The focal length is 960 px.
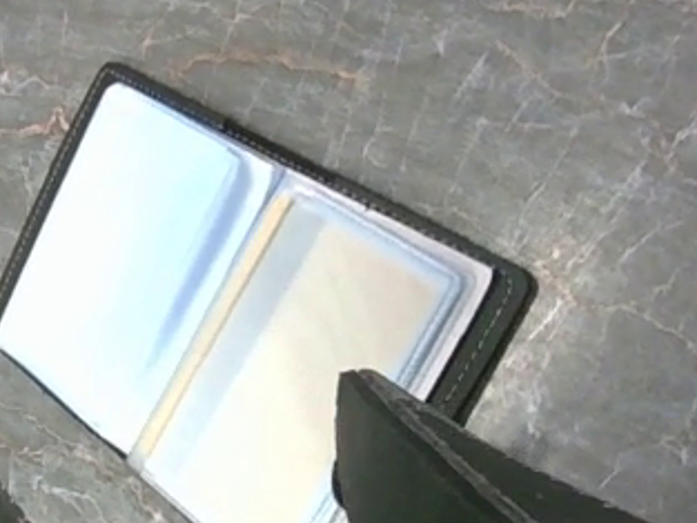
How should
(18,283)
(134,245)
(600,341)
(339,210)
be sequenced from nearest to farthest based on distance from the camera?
(600,341), (339,210), (134,245), (18,283)

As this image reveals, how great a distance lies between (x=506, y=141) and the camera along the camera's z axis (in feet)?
0.812

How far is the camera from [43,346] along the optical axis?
0.974 feet

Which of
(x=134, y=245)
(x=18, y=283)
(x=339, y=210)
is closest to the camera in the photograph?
(x=339, y=210)

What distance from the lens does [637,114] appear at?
235 millimetres

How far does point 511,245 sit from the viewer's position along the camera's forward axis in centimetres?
24.3

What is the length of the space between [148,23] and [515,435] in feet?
0.564

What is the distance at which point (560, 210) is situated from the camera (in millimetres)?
239

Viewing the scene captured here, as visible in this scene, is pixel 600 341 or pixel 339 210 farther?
pixel 339 210

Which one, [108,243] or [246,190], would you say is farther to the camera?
[108,243]

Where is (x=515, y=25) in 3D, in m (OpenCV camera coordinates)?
(0.039, -0.058, 0.251)

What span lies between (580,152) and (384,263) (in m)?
0.052

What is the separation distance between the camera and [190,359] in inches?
10.60

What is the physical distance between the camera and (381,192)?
26.1 centimetres

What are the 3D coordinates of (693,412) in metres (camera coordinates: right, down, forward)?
(0.070, 0.032, 0.220)

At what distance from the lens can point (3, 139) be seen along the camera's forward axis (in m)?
0.333

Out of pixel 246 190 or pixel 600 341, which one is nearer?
pixel 600 341

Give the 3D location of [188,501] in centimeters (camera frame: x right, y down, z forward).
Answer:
(-4.5, 6.7, 26.3)

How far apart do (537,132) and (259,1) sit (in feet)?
0.312

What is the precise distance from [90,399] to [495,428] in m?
0.121

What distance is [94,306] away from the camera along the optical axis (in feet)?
0.948

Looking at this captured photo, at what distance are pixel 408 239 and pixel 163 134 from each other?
0.085 meters

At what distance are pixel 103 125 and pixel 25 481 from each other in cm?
12.0
